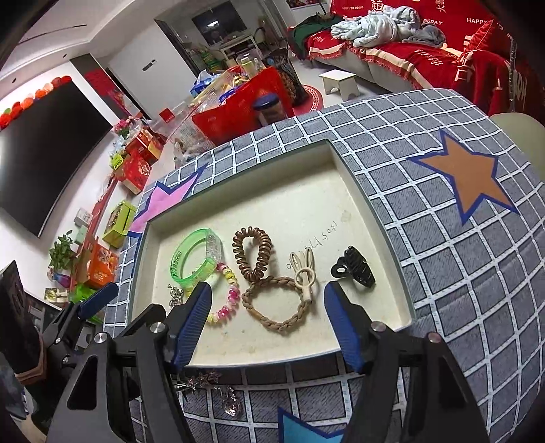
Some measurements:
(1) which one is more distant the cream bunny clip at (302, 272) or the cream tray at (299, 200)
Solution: cream tray
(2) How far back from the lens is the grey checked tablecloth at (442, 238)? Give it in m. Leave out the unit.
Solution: 0.143
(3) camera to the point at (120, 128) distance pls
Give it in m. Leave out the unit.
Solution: 2.148
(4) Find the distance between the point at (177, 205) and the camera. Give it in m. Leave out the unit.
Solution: 0.278
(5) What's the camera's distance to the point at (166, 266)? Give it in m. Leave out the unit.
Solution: 0.273
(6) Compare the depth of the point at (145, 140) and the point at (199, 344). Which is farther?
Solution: point at (145, 140)
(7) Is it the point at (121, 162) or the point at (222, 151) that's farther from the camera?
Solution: point at (121, 162)
